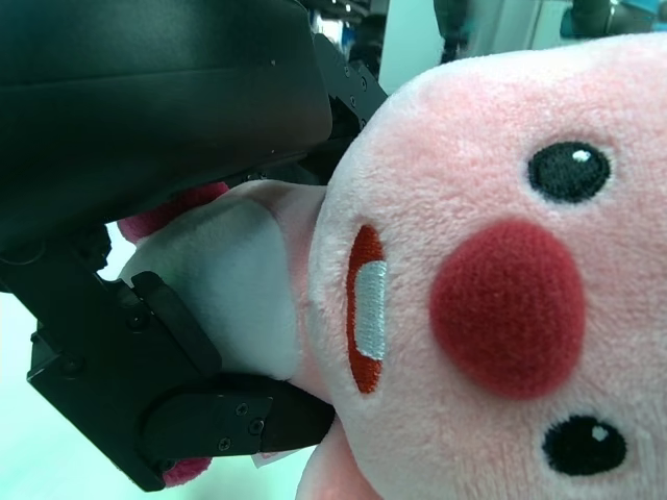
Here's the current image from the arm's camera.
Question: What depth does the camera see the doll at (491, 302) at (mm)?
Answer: 60

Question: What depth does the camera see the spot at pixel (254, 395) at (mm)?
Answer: 91

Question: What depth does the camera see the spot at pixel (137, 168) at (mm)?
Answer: 64

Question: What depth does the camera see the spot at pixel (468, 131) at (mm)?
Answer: 67

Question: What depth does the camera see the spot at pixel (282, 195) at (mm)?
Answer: 99

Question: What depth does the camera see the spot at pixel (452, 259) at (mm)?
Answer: 65

